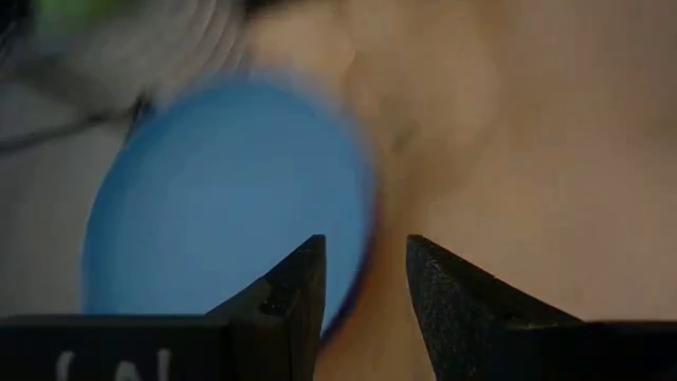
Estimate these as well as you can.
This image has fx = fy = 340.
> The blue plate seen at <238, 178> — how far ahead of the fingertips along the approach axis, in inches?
5.1 inches
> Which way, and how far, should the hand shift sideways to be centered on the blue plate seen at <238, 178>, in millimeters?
left: 82 millimeters
